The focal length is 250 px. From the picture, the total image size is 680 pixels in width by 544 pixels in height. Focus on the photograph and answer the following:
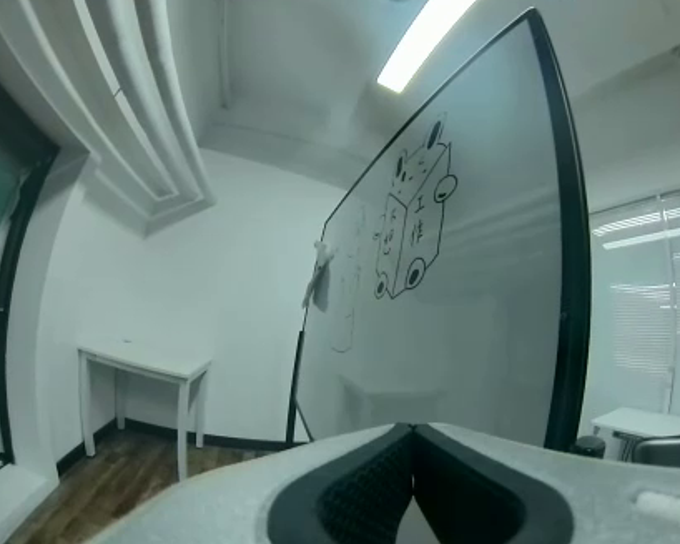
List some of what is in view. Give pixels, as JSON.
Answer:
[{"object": "whiteboard", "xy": [461, 281]}]

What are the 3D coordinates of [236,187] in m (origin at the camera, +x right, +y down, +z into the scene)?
(-0.985, -0.797, 2.392)

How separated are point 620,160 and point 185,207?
393.1 centimetres

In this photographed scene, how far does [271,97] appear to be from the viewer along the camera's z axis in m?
2.64

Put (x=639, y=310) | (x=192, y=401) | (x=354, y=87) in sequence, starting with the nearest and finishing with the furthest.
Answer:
(x=639, y=310)
(x=192, y=401)
(x=354, y=87)

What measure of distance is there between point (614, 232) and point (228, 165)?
3.49 m

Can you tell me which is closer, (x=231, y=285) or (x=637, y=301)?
(x=637, y=301)

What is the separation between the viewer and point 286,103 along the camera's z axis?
271.8cm

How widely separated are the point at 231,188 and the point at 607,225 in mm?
3358

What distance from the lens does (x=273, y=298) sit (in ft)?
7.50

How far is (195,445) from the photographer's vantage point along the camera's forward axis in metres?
1.88

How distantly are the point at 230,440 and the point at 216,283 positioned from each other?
4.516ft

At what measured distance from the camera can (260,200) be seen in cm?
241.6

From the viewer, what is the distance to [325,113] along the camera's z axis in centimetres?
278.0

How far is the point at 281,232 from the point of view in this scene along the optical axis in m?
2.41

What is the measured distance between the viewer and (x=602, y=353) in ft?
3.77

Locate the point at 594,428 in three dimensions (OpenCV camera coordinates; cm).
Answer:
(132.6, 84.0, 73.6)

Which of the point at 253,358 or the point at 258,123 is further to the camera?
the point at 258,123
